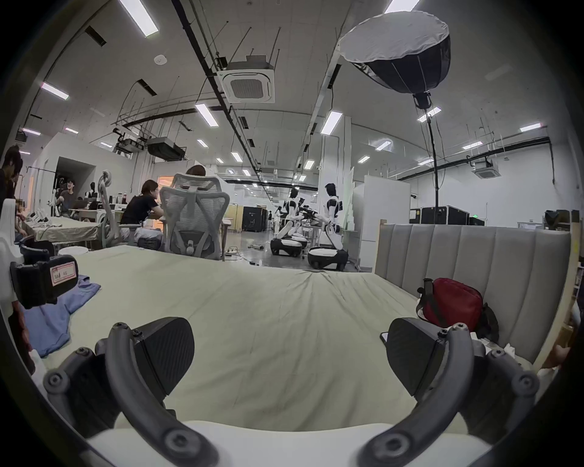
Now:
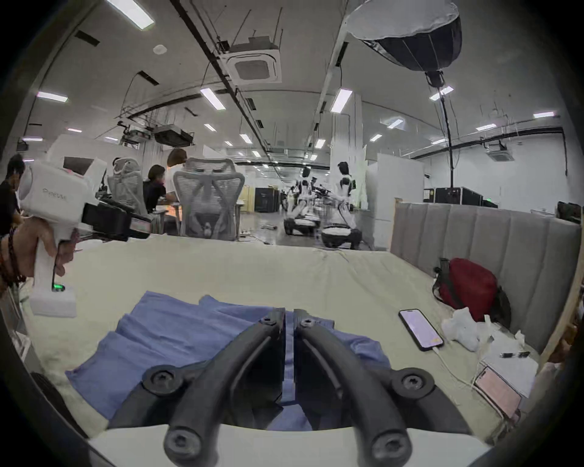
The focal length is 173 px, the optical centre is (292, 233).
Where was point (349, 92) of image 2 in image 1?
[340, 114]
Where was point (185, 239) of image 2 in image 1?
[166, 255]
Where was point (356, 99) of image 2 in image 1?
[345, 121]
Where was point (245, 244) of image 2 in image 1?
[228, 263]
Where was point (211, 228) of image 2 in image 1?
[194, 246]
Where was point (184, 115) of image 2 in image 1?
[178, 129]
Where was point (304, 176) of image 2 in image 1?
[292, 197]
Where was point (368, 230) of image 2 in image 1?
[354, 250]
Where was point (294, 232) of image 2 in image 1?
[280, 252]
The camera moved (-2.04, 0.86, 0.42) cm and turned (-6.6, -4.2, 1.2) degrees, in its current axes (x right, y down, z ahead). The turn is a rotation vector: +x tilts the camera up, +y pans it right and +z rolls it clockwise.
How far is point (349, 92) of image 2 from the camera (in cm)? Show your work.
Match in image 1: (340, 114)
Lens distortion: too large to triangulate
Depth by eye ~ 284.4 cm
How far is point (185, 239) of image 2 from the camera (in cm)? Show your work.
Match in image 1: (166, 255)
Lens distortion: too large to triangulate
Depth by eye ~ 103.1 cm
